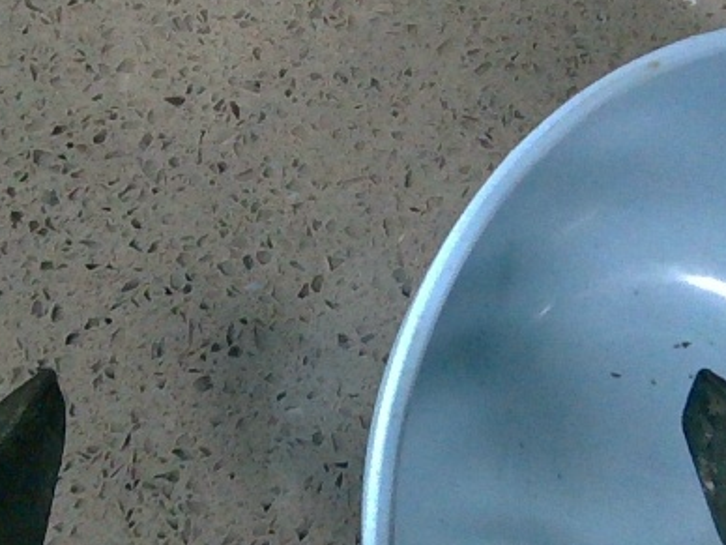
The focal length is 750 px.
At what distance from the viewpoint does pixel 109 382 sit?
0.130m

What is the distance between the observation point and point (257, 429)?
135 mm

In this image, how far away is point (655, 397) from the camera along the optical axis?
151mm

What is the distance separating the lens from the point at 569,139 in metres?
0.094

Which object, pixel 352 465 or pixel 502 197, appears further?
pixel 352 465

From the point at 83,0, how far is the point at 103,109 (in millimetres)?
23

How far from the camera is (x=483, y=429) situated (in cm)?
14.2

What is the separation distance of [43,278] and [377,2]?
85 mm

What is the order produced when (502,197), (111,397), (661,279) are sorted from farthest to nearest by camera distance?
(661,279) → (111,397) → (502,197)

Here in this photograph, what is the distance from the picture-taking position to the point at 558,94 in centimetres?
15.7

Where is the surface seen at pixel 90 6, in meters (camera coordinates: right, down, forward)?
(-0.053, -0.052, 0.139)

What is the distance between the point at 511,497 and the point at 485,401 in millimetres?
18

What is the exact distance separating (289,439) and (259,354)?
0.016m

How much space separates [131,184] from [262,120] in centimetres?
2.8

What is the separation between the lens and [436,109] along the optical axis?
0.151m

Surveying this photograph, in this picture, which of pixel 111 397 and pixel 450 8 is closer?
pixel 111 397

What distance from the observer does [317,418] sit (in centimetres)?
13.7

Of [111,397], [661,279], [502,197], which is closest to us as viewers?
[502,197]

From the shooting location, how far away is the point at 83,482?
0.127 meters

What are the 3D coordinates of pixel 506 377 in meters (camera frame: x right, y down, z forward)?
(0.027, 0.020, 0.145)

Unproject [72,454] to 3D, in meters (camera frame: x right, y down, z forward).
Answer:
(-0.051, 0.032, 0.127)

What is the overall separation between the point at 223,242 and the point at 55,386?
0.051 meters

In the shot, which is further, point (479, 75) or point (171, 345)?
point (479, 75)
